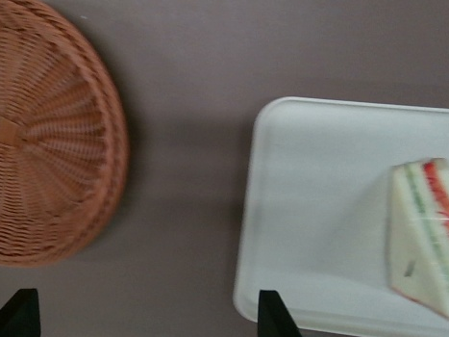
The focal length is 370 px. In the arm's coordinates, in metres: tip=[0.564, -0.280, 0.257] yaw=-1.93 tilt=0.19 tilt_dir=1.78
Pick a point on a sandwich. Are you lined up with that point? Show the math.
Sandwich: pixel (436, 240)
Going straight down, the gripper lands at: (203, 161)
Offset right in the picture ≈ 0.217 m
Offset up in the picture ≈ -0.054 m
Picture right, in the arm's axes = (cos(yaw), sin(yaw)) = (cos(-1.93), sin(-1.93)) = (-0.352, -0.936)
Picture up, in the arm's axes = (-sin(yaw), cos(yaw)) = (0.936, -0.352)
Move = offset right × picture right + offset up × picture up = 0.217 × (-0.352, -0.936) + (-0.054) × (0.936, -0.352) = (-0.127, -0.184) m
Goal = tip + move = (0.564, -0.280) + (-0.127, -0.184) = (0.437, -0.464) m
Distance to move = √((-0.127)² + (-0.184)²) = 0.224 m
Lined up (within 0.02 m)? 0.224 ≥ 0.02, so no
